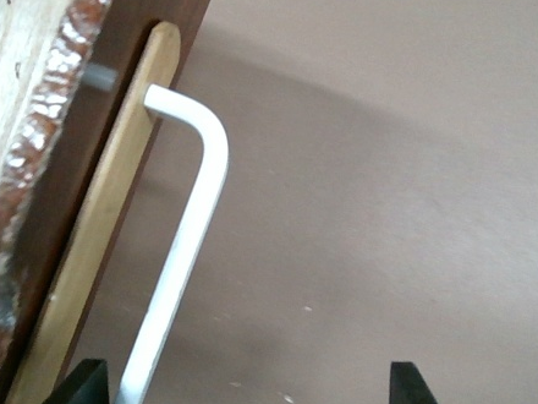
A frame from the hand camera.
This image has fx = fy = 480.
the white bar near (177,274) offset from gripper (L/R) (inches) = 0.8 left
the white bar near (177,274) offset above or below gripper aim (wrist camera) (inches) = 1.7 up
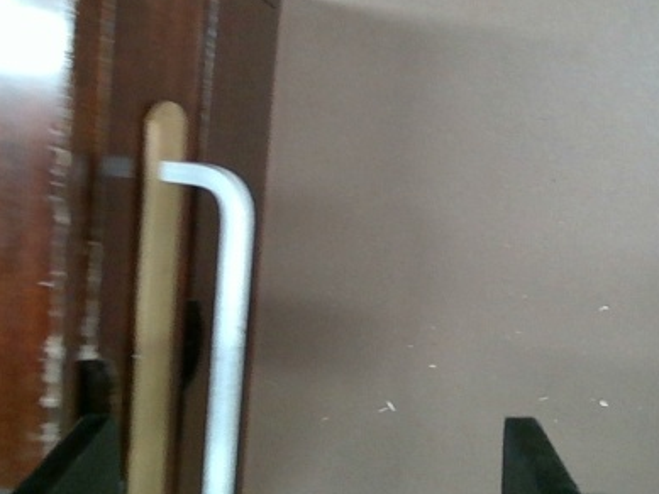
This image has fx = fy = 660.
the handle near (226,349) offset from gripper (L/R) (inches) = 1.3 left
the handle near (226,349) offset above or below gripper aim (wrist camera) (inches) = 0.2 up
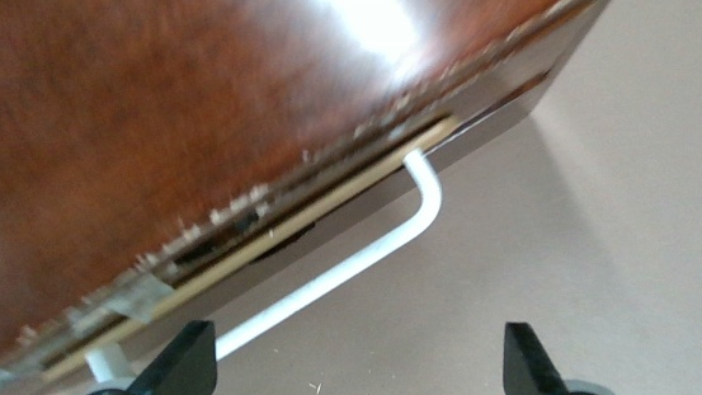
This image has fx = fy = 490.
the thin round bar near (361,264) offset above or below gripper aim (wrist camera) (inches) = 0.7 up
